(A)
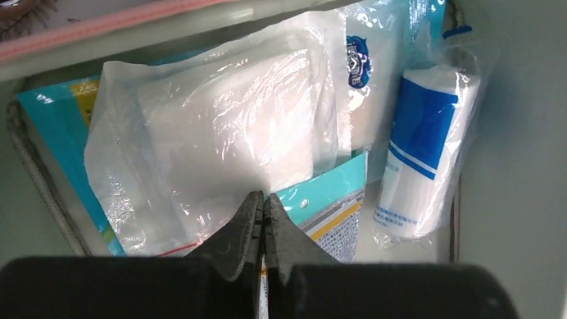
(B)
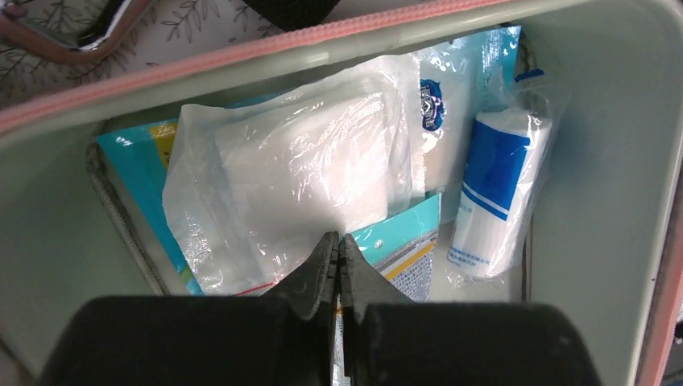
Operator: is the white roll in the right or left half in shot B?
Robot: right
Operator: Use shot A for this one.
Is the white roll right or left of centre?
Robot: right
